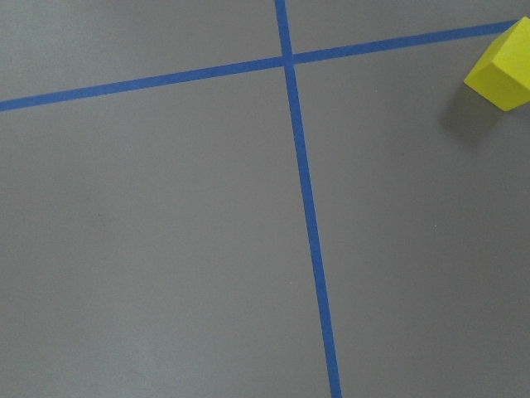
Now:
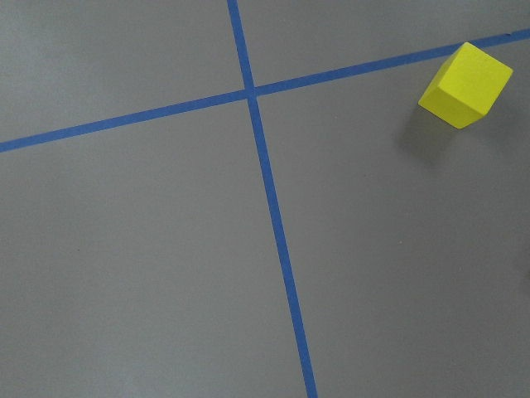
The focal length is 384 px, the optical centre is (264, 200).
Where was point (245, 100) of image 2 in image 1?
[282, 68]
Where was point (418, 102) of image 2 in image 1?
[464, 80]
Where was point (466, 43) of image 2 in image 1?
[524, 18]
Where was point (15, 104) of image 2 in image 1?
[38, 58]
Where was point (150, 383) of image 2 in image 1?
[166, 356]
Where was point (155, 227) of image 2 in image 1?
[179, 196]
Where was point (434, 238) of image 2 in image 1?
[470, 224]
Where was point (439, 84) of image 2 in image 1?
[493, 60]
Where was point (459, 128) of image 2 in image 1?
[505, 111]
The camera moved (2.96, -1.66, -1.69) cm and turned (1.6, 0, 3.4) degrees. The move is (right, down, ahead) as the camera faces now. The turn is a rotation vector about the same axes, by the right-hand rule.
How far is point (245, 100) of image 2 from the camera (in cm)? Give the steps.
In image 1: (282, 68)
Lens distortion: small
Without the rotation = (282, 68) rotated by (-1.6, 0, -3.4) degrees = (274, 79)
Parallax in x = 274 - 245 = 29 px
Pixels from centre = 274 - 264 = 10 px
Depth = (focal length * move right - pixels from centre * move ahead) / parallax = (384 * 2.96 - 10 * (-1.69)) / 29 = (1136.64 - (-16.9)) / 29 = 1153.54 / 29 = 39.8 cm
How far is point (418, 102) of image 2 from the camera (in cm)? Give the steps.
In image 1: (464, 80)
Lens distortion: small
Without the rotation = (464, 80) rotated by (-1.6, 0, -3.4) degrees = (455, 80)
Parallax in x = 455 - 418 = 37 px
Pixels from centre = 455 - 264 = 191 px
Depth = (focal length * move right - pixels from centre * move ahead) / parallax = (384 * 2.96 - 191 * (-1.69)) / 37 = (1136.64 - (-322.79)) / 37 = 1459.43 / 37 = 39.4 cm
